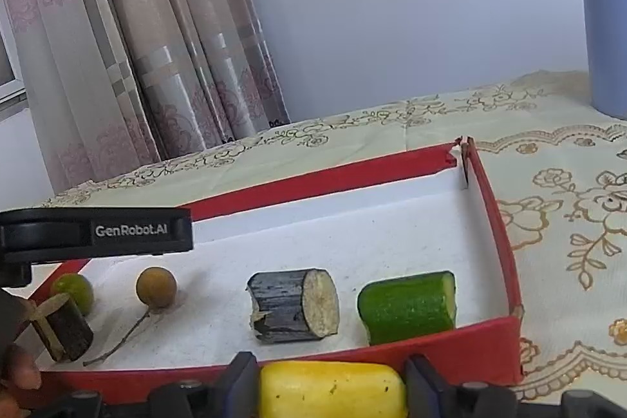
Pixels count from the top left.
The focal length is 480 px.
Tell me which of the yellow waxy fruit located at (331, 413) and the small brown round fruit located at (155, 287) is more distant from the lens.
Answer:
The small brown round fruit lies farther out.
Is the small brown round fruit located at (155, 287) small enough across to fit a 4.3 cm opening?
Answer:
yes
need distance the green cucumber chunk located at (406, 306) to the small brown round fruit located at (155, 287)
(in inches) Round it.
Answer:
That's roughly 7 in.
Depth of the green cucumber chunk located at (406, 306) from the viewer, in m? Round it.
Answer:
Estimated at 0.19 m.
